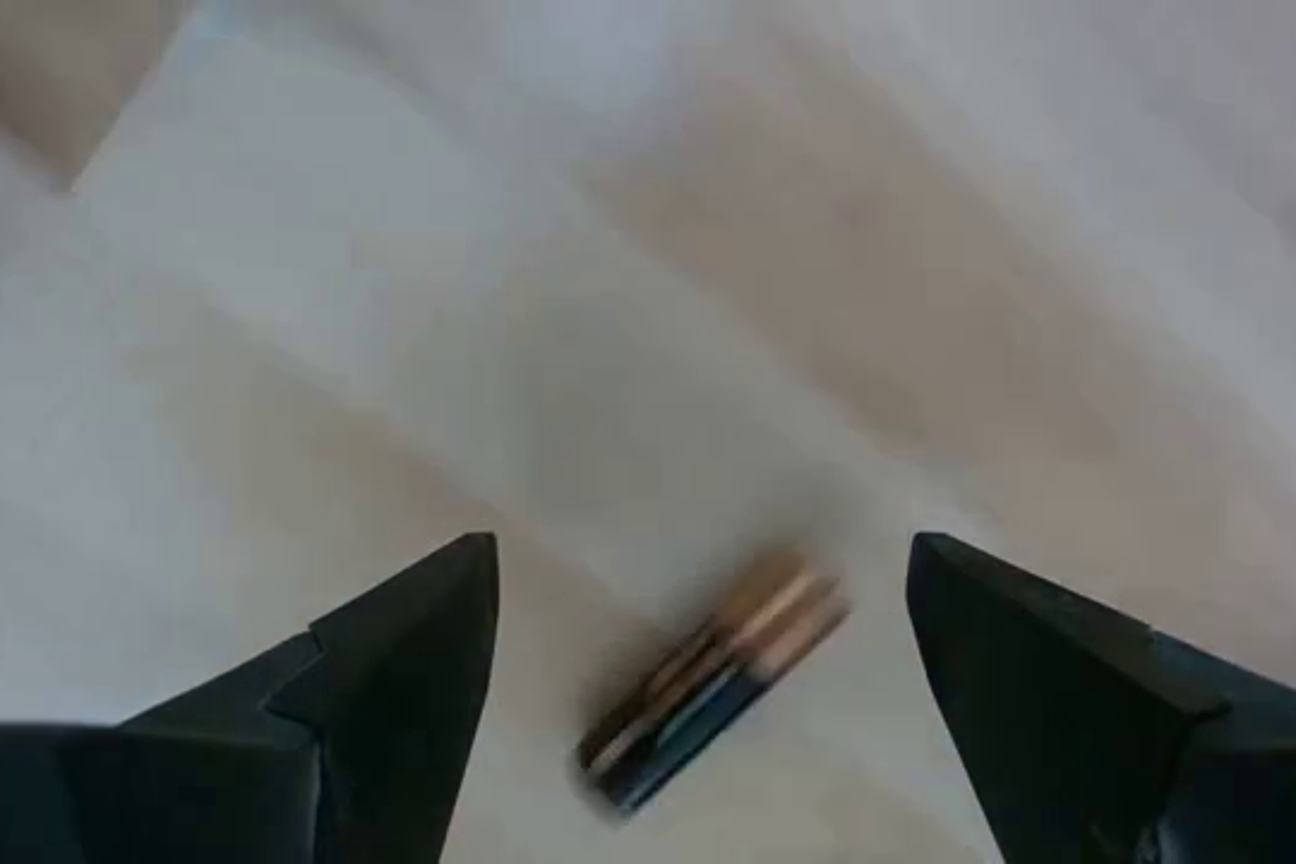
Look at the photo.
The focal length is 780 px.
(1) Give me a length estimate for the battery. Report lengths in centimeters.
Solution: roughly 5.1cm
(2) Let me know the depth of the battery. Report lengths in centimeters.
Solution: roughly 12.0cm
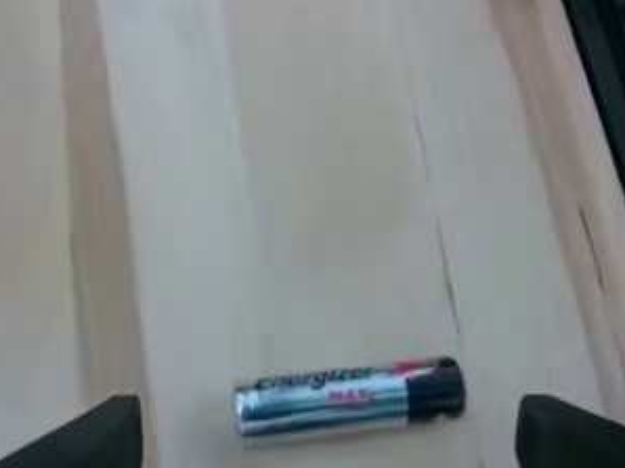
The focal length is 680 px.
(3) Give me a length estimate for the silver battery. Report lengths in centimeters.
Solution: roughly 5.0cm
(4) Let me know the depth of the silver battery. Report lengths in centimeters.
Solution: roughly 14.5cm
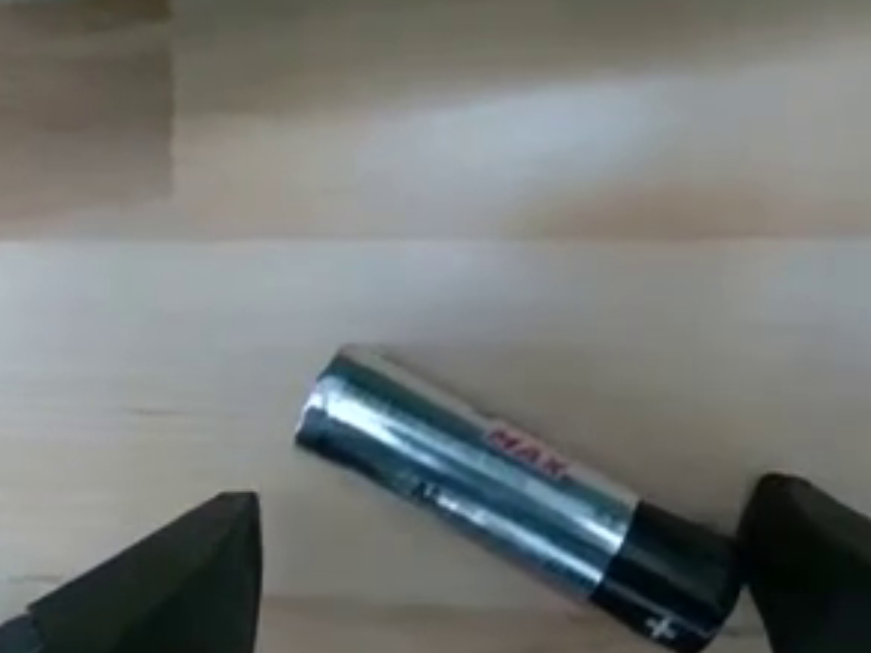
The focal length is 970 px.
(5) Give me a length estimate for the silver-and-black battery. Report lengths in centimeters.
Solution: roughly 4.9cm
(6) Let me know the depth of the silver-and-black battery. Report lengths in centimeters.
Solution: roughly 10.0cm
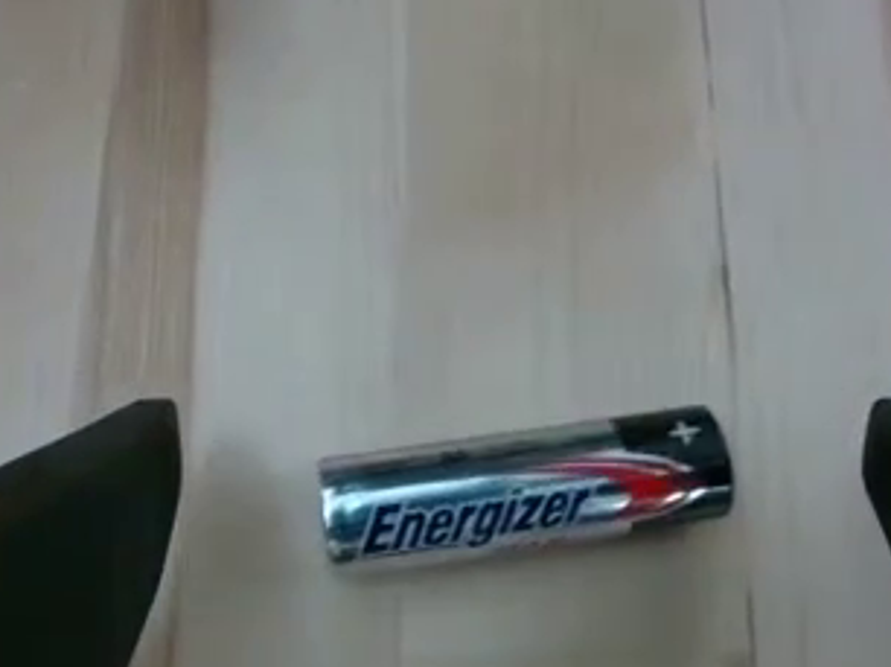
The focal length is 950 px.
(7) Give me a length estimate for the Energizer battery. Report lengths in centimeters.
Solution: roughly 4.9cm
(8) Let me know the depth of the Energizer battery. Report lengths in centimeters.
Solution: roughly 11.3cm
